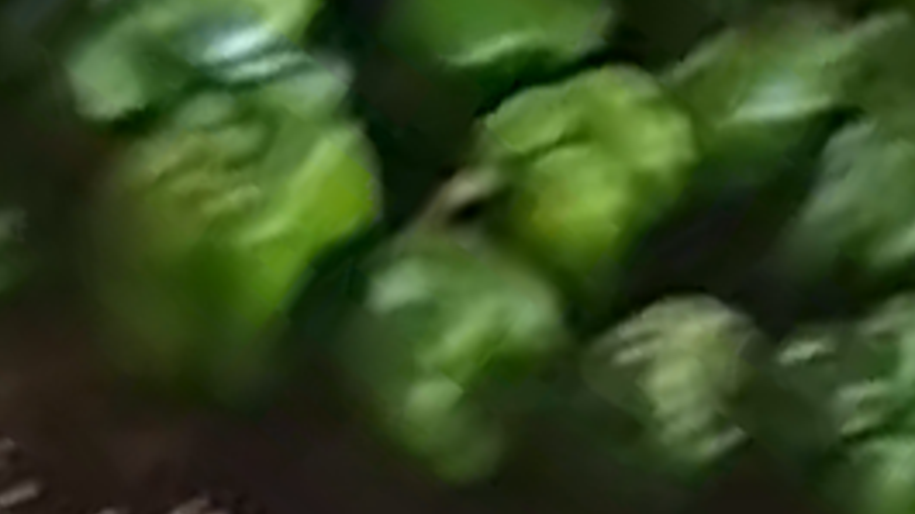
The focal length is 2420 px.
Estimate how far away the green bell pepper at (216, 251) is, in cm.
78.7
